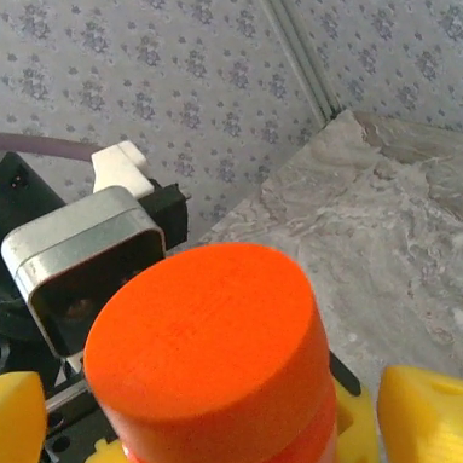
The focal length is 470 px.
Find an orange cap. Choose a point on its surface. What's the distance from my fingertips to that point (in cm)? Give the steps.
Where the fingertips would meet: at (211, 392), depth: about 9.3 cm
Orange cap: at (206, 357), depth: about 8.3 cm
Forward = object depth - fingertip depth = 8.3 - 9.3 = -1.0 cm
Right of the fingertips: about -0.1 cm
Down from the fingertips: about -1.0 cm
Distance = sqrt(forward^2 + right^2 + down^2) = sqrt((-1.0)^2 + (-0.1)^2 + (-1.0)^2) = 1.4 cm
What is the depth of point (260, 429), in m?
0.08
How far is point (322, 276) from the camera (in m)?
0.62
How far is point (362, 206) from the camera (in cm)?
67.8
